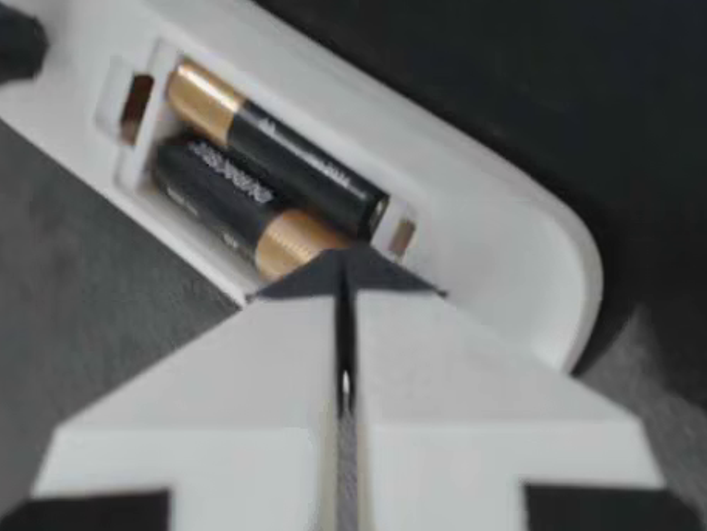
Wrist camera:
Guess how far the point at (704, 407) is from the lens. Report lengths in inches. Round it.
Somewhere near 6 inches.
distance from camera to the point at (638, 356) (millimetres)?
That's 166 millimetres.
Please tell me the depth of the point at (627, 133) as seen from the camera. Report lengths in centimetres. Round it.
Estimated at 16 centimetres.
